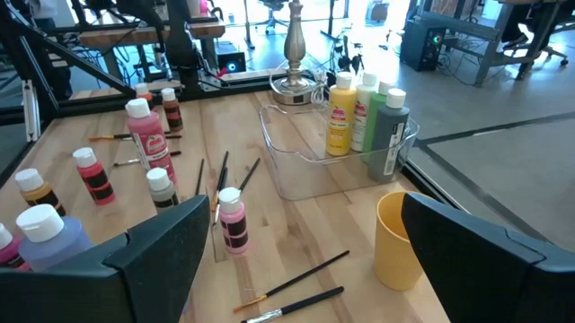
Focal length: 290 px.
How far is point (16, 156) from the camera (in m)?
0.619
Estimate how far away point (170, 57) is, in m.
0.756
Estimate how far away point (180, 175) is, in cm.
55.8
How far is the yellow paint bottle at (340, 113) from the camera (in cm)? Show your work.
Physical size ≈ 4.3 cm
Opposite edges: (330, 113), (353, 114)
Size in the image = √((353 - 330)² + (114 - 113)²) = 23 px
Distance from the camera = focal length × physical size / size in the image = 290 × 4.3 / 23 = 54.2 cm
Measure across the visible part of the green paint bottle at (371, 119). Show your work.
Physical size ≈ 12.9 cm
Opposite edges: (362, 146), (386, 81)
Size in the image = √((386 - 362)² + (146 - 81)²) = 69 px
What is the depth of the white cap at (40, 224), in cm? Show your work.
Physical size ≈ 3.2 cm
Opposite edges: (30, 208), (49, 238)
Size in the image = √((49 - 30)² + (238 - 208)²) = 36 px
Distance from the camera = focal length × physical size / size in the image = 290 × 3.2 / 36 = 25.8 cm
